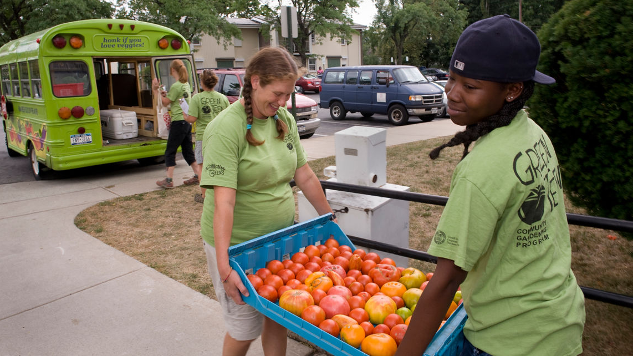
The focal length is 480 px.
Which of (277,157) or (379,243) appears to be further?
(379,243)

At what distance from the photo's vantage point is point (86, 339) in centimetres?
355

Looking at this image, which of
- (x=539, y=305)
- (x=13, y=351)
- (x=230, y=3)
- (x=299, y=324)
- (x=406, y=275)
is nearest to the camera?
(x=539, y=305)

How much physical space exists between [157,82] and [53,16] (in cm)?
2716

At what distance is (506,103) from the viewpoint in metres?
1.43

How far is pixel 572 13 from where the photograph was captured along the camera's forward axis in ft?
10.5

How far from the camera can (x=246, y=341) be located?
253 cm

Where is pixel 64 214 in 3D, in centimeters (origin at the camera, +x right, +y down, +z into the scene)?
(-349, 51, 665)

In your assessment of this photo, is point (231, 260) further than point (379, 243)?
No

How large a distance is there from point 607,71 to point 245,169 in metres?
2.24

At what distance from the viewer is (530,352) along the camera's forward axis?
1.44 metres

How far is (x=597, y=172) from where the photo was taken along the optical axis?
125 inches

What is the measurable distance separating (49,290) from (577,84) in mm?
4589

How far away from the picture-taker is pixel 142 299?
416 cm

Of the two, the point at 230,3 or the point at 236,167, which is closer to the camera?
the point at 236,167

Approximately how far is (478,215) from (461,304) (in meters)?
0.74

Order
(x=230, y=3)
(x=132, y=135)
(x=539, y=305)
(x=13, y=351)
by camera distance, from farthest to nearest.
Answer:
(x=230, y=3) > (x=132, y=135) > (x=13, y=351) > (x=539, y=305)

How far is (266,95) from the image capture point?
7.56 feet

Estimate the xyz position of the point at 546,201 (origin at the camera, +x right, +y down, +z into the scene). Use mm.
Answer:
(677, 69, 1423)

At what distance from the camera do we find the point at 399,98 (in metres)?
15.7

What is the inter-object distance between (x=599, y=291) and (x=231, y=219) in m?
2.07

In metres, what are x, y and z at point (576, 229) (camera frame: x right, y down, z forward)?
(2.95, 0.58, 5.47)

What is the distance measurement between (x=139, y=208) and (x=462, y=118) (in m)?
6.25
